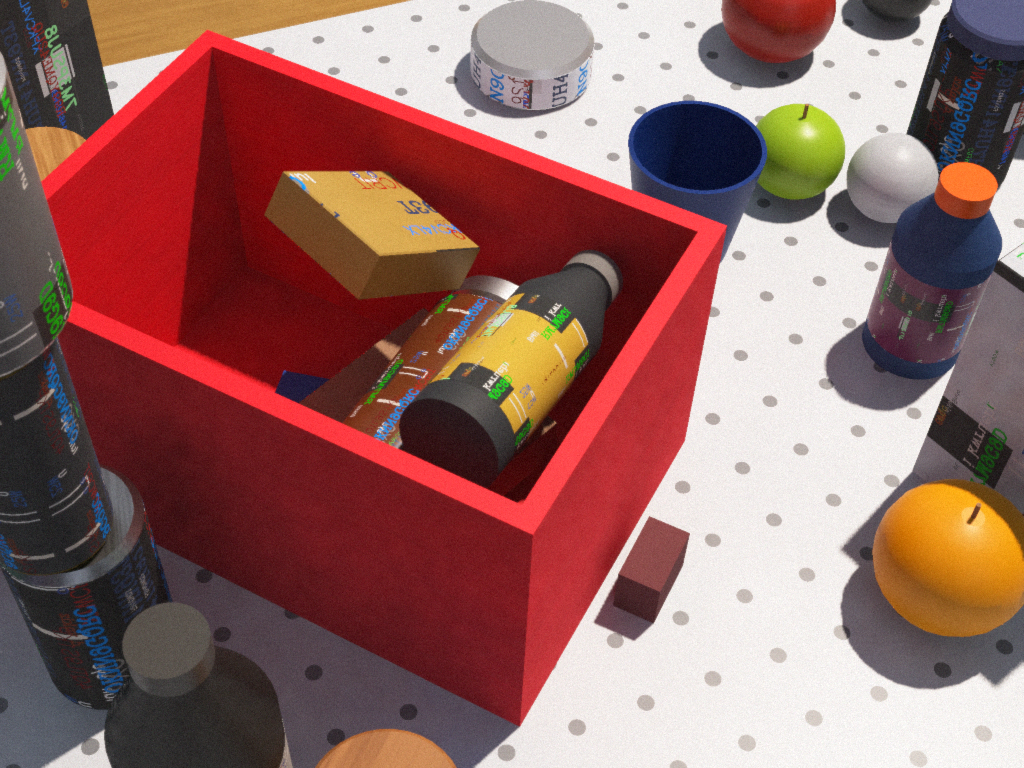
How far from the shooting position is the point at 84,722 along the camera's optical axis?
27.92 inches

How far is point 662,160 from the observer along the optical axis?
2.986 ft

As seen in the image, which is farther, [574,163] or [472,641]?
[574,163]

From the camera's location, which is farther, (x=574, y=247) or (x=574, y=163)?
(x=574, y=163)

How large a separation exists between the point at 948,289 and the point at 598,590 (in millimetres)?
254

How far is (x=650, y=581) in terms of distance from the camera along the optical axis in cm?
73.1

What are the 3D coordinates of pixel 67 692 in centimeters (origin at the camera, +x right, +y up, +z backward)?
(-21.4, -14.9, -70.4)

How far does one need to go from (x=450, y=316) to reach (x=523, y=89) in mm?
316

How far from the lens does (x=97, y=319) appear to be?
0.65m

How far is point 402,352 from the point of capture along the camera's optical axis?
712mm

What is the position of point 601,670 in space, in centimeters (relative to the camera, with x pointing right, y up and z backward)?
(4.5, -14.4, -73.4)

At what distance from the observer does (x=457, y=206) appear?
764 mm

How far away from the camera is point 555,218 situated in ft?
2.41

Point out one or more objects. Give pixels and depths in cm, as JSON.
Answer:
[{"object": "bottle", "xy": [512, 371], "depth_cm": 63.6}, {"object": "can", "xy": [531, 55], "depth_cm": 98.6}]

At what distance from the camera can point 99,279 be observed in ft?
2.49

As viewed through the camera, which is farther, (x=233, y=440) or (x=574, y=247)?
(x=574, y=247)

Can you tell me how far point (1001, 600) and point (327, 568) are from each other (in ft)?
1.06

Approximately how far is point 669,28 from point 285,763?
670mm
